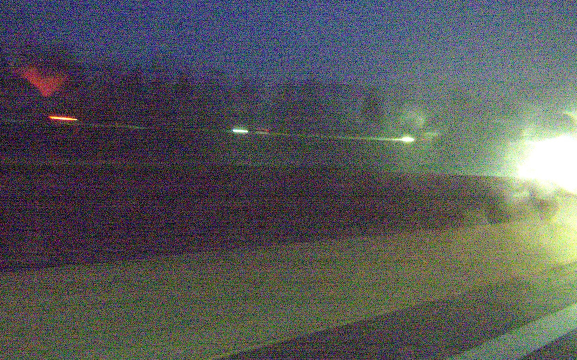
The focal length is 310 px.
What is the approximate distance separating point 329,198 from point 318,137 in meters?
47.3

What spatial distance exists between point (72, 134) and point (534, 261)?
134ft

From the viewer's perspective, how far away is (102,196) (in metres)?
3.30

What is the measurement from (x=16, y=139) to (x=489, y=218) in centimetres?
4378

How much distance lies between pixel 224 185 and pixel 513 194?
6657mm

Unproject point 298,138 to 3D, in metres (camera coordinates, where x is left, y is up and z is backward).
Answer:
(-1.65, 6.43, -50.19)

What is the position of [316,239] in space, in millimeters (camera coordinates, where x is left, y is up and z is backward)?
(-303, -617, -3349)

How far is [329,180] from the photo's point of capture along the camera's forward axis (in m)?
5.03

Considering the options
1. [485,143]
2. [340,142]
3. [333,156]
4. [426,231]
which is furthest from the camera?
[485,143]

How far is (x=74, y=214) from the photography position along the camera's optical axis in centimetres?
292

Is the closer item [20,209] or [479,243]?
[20,209]

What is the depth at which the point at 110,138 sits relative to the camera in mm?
35299

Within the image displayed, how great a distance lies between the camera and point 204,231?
3.13 metres

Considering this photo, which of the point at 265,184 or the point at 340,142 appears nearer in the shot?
the point at 265,184

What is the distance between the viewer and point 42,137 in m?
33.9

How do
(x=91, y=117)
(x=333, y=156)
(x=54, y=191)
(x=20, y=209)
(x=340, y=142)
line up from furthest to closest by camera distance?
(x=340, y=142) > (x=333, y=156) > (x=91, y=117) > (x=54, y=191) > (x=20, y=209)

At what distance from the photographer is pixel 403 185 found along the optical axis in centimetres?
582

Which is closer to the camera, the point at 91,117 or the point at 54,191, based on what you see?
the point at 54,191

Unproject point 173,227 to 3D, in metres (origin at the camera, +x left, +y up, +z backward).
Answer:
(1.08, -0.43, -2.95)

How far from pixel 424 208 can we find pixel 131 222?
435 cm

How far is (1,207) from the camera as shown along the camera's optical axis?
2.76 meters

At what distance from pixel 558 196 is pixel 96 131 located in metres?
42.7

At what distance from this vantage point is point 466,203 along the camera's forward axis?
18.7ft
